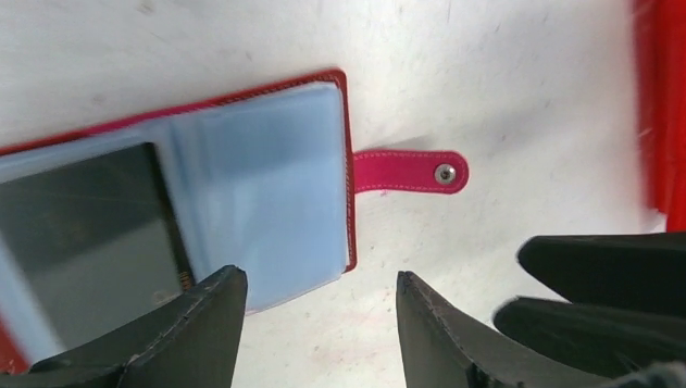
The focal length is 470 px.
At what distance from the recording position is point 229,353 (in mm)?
127

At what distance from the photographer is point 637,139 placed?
371mm

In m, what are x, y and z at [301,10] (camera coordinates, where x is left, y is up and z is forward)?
(0.016, 0.069, 0.183)

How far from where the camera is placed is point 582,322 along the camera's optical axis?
0.461 feet

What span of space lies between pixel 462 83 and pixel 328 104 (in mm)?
84

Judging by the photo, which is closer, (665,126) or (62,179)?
(62,179)

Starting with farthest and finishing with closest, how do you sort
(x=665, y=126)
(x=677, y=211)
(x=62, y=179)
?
(x=677, y=211)
(x=665, y=126)
(x=62, y=179)

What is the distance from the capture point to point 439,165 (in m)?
0.22

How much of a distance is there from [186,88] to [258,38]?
32mm

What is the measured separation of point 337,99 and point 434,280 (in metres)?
0.15

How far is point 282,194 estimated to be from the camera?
0.649 ft

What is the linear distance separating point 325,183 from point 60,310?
11.4 centimetres

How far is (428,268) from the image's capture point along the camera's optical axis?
29.1 centimetres

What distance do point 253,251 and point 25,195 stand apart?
86mm

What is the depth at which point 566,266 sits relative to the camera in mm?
183

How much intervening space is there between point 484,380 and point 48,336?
0.553 feet

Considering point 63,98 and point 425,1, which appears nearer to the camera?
point 63,98

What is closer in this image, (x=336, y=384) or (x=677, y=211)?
(x=336, y=384)

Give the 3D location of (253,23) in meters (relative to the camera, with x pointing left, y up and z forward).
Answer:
(0.033, 0.062, 0.174)

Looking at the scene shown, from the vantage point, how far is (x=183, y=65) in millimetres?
167

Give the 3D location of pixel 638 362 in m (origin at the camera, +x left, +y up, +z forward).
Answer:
(-0.085, -0.049, 0.133)

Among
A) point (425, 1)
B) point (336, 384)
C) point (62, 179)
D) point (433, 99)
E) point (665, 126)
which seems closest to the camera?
point (62, 179)

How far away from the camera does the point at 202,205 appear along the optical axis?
17.9 cm
